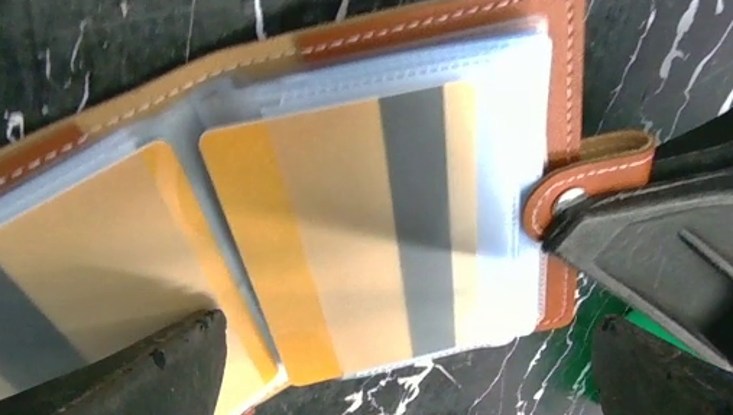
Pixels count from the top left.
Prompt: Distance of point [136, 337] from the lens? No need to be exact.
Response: I'd say 13 cm.

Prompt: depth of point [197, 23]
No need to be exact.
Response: Around 12 cm.

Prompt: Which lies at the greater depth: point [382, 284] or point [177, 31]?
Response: Point [382, 284] is farther.

